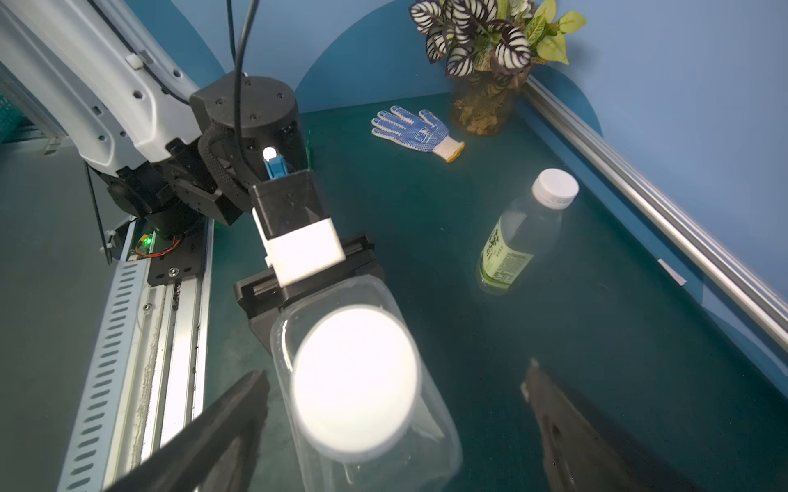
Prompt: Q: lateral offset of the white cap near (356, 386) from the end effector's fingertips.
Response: 0.6 in to the left

